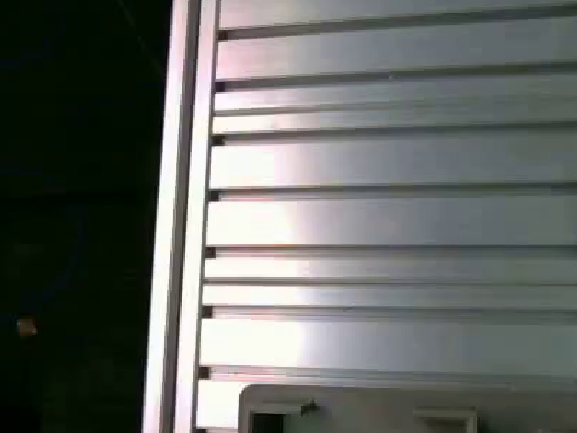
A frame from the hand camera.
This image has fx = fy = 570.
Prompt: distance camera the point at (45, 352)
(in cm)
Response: 118.2 centimeters

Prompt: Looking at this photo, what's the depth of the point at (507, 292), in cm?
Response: 34.5 centimeters

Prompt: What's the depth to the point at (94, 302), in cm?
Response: 118.9 centimeters

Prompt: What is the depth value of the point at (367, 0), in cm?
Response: 38.5 centimeters

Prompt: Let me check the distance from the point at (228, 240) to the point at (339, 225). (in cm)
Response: 7.2 centimeters

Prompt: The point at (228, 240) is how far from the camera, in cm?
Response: 36.8 centimeters

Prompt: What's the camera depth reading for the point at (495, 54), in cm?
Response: 37.0 centimeters

